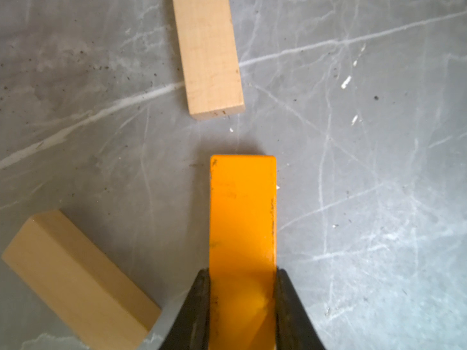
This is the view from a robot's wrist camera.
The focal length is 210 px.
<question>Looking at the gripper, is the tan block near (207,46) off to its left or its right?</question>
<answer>Left</answer>
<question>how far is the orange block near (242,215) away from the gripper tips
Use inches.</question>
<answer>1.2 in</answer>
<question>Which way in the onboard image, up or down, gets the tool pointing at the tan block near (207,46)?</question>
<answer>Up</answer>
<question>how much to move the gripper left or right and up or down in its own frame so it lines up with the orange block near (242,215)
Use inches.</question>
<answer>0.1 in to the right and 1.2 in up</answer>
